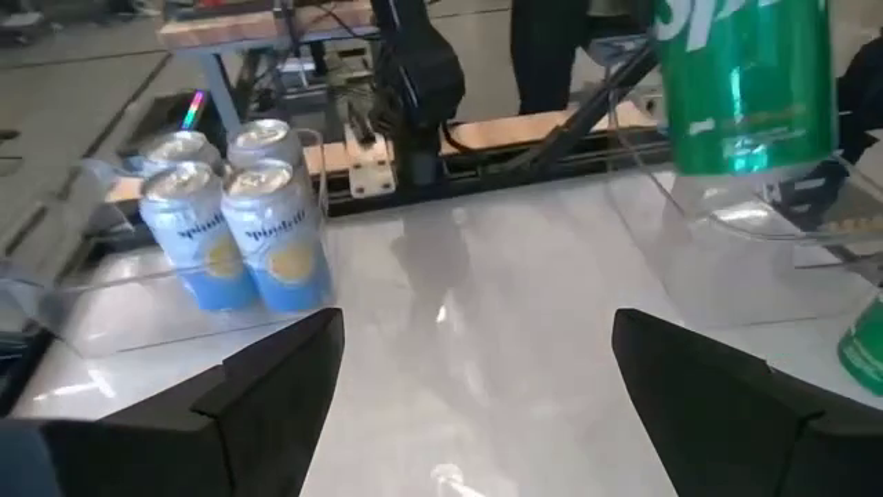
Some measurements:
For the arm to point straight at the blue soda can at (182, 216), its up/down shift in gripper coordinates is 3.3 centimeters down.
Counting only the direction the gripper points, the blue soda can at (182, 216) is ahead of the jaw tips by 22.8 centimeters.
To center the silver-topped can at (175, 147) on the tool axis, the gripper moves 24.8 centimeters to the left and 1.0 centimeters up.
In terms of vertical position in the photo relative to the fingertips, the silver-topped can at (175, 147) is further up.
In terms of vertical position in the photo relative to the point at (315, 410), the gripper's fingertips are further up.
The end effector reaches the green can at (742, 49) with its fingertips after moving 11.0 centimeters to the right, 7.2 centimeters up and 10.0 centimeters forward.
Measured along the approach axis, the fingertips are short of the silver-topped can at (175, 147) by 30.2 centimeters.
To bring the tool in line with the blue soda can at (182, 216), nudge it left.
